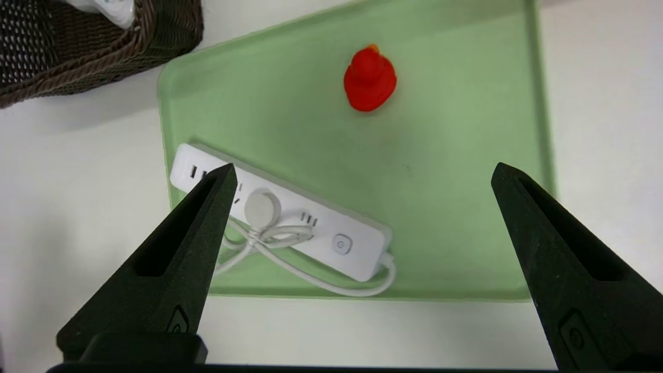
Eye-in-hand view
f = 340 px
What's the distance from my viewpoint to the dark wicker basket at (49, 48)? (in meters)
roughly 0.440m
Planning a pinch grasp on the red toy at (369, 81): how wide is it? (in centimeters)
roughly 4.5cm
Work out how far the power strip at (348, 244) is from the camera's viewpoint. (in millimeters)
roughly 286mm
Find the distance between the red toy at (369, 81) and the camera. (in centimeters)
roughly 27.4cm
